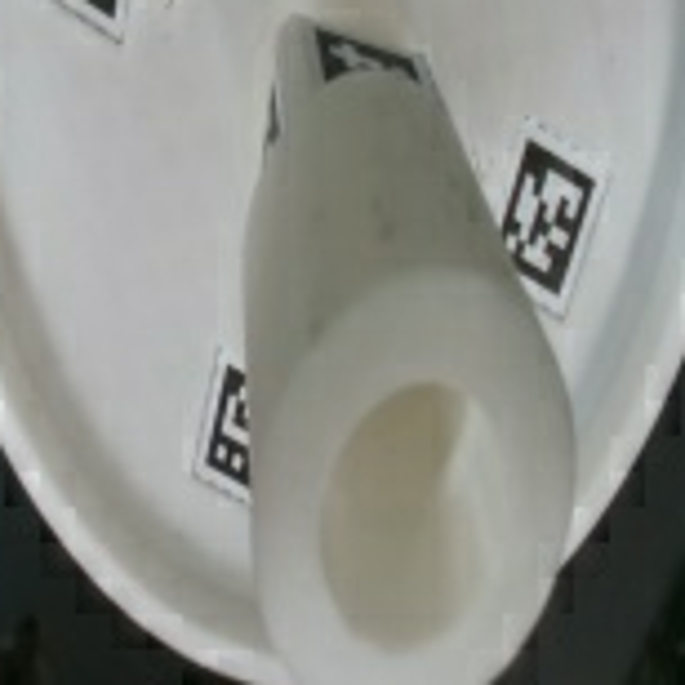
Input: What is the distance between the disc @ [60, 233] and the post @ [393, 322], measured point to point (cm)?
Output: 12.9 cm
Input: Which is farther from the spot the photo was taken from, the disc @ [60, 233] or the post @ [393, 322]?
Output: The disc
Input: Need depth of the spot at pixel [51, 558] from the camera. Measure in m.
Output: 0.218 m
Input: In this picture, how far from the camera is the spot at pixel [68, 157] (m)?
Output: 0.179 m
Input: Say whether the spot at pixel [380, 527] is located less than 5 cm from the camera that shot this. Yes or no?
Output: No
